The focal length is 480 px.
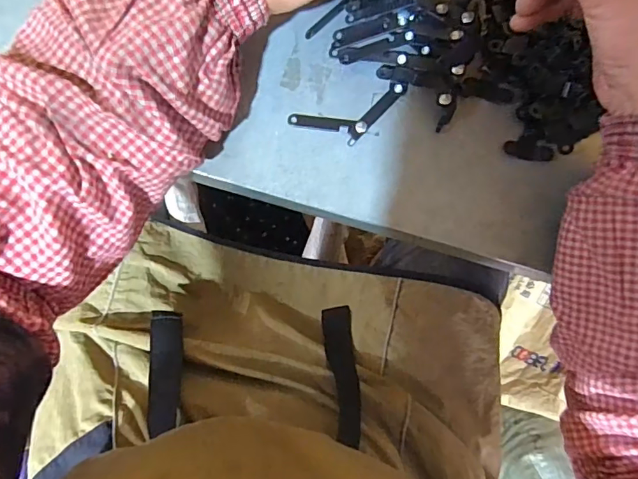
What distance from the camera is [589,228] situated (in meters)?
0.277

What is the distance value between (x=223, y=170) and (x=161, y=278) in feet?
0.959

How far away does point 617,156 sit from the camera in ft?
0.878

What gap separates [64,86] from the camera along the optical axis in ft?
0.740

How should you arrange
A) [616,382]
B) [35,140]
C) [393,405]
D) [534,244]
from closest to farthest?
[35,140], [616,382], [534,244], [393,405]

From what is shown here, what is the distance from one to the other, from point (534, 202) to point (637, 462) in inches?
6.60

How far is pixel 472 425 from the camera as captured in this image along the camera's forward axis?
1.631 feet

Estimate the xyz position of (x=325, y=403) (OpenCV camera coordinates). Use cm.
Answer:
(0.6, 15.1, 44.1)

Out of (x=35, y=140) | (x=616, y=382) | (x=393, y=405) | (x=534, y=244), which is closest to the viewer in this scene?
(x=35, y=140)

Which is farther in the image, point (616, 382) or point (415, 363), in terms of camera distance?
point (415, 363)

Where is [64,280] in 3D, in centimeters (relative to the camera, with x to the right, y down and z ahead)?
(-13.7, 2.2, 25.8)

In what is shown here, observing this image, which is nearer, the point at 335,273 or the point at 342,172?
the point at 342,172

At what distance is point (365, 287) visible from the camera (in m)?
0.562

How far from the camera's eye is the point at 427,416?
0.468 metres

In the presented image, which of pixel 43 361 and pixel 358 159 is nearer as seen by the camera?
pixel 43 361

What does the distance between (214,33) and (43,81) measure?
8.4 centimetres

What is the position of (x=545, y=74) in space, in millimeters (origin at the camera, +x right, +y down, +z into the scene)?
(151, -110, 321)

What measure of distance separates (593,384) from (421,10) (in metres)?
0.264

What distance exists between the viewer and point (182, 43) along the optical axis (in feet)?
0.753

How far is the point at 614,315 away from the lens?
27.8 centimetres

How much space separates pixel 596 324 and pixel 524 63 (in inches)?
6.88

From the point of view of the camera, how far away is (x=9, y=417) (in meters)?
0.212

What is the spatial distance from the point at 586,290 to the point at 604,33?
0.472ft
